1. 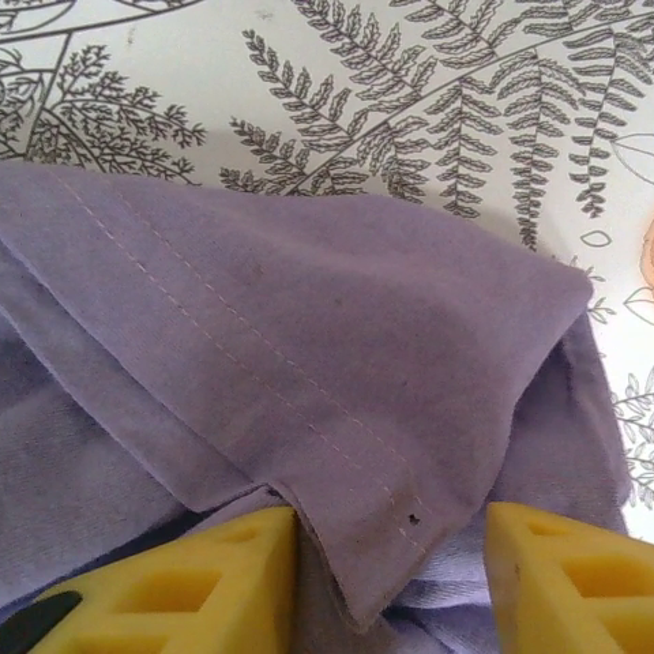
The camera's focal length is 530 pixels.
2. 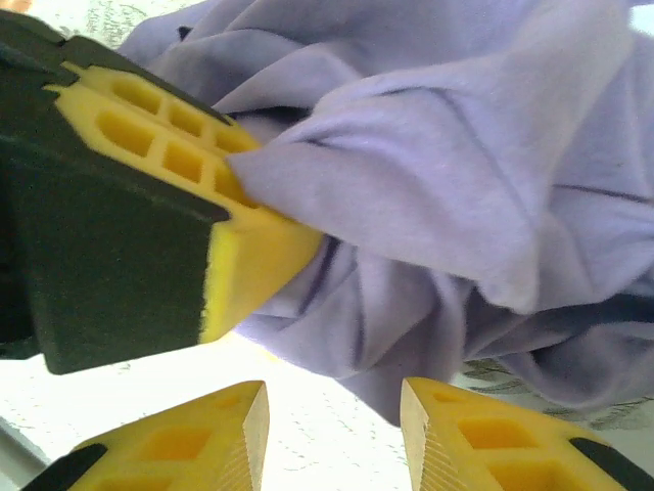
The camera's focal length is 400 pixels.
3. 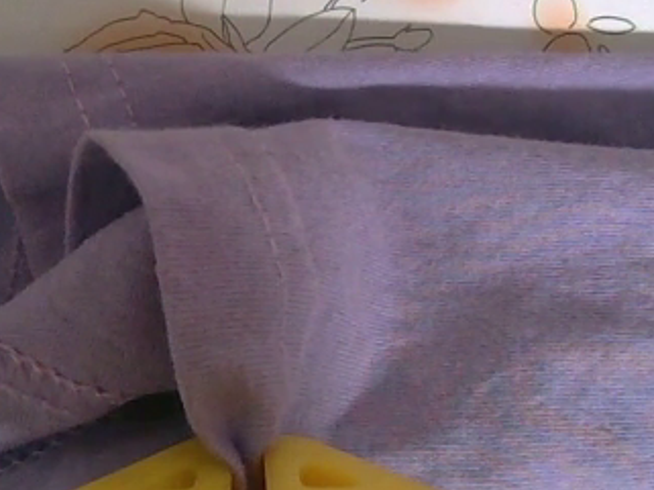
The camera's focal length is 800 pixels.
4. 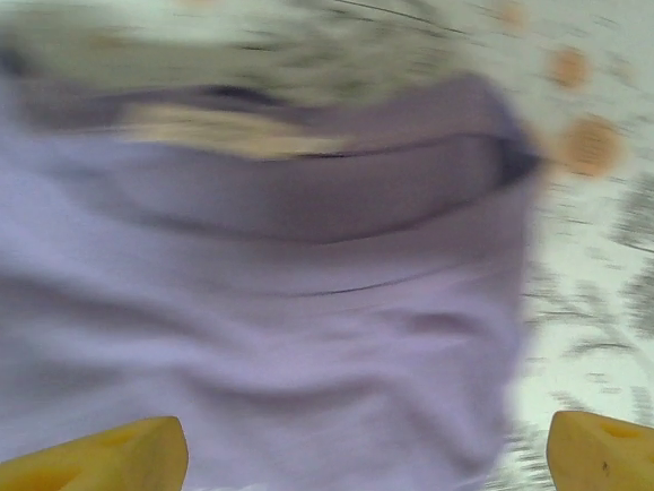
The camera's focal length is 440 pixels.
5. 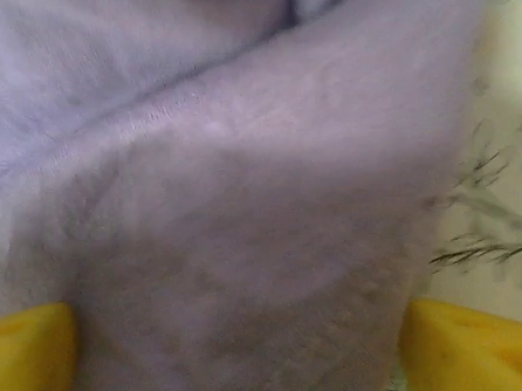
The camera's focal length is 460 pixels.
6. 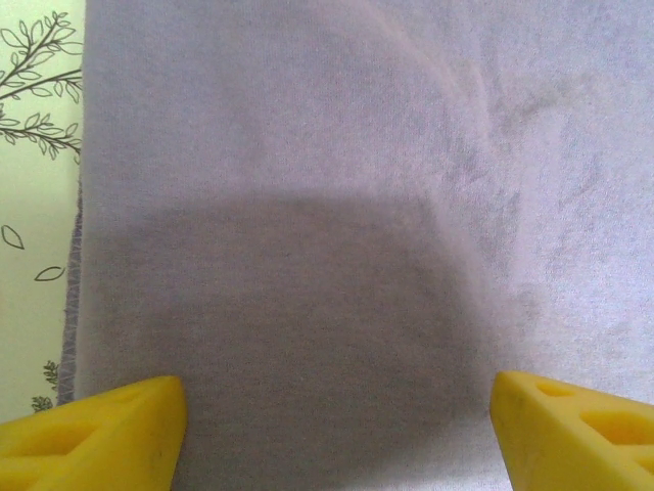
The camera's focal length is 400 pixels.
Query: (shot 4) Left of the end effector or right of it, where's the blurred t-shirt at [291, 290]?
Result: Left
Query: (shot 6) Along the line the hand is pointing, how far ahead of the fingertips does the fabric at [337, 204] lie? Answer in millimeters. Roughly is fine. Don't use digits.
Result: Thirty-four millimetres
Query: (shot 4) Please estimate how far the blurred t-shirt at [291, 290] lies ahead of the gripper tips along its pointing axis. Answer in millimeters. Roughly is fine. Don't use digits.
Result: Ninety-three millimetres
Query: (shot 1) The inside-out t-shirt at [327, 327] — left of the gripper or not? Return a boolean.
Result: True
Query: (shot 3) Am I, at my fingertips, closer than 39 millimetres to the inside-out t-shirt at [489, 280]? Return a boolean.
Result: False
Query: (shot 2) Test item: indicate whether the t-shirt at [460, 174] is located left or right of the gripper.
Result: Right
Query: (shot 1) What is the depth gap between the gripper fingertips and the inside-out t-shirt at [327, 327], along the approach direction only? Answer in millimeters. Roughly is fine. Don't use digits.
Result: Twenty-six millimetres
